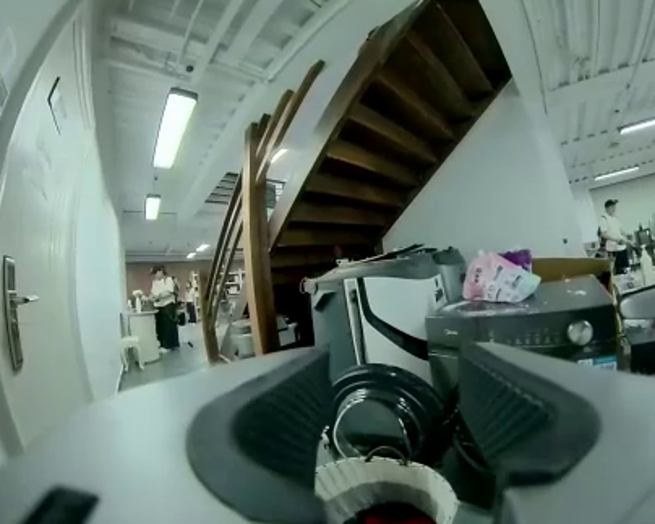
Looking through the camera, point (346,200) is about 206 cm away.
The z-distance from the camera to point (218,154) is 249 cm.
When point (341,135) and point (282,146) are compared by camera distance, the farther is point (282,146).
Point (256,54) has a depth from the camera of 140 cm.
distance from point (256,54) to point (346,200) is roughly 133 cm
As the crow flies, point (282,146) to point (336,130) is 75 cm.
